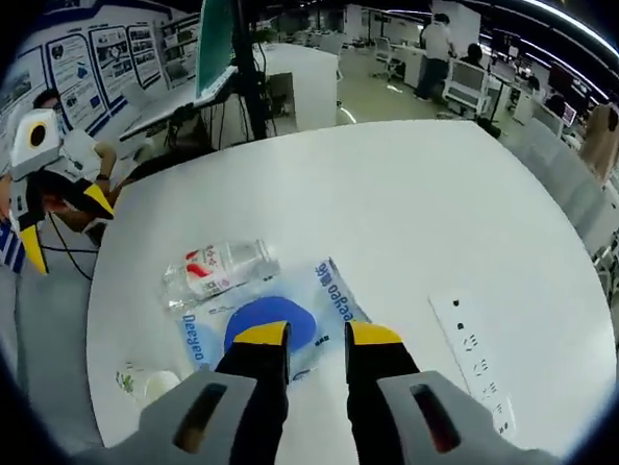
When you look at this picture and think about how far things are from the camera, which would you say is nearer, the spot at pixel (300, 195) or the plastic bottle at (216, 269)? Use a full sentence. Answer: The spot at pixel (300, 195) and the plastic bottle at (216, 269) differ in depth, and the closer of them is the plastic bottle at (216, 269).
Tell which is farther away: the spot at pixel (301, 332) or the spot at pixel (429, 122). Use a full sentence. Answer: Comparing the spot at pixel (429, 122) and the spot at pixel (301, 332), the more distant object is the spot at pixel (429, 122).
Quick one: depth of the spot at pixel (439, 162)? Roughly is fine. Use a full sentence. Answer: By my estimate, the spot at pixel (439, 162) is 42 centimeters from the camera.
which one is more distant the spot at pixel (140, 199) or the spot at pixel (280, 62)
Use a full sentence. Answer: Depth comparison of the spot at pixel (140, 199) and the spot at pixel (280, 62): the farther is the spot at pixel (280, 62).
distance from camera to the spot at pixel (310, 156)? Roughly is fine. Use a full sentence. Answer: The estimated depth of the spot at pixel (310, 156) from the camera is 43 centimeters.
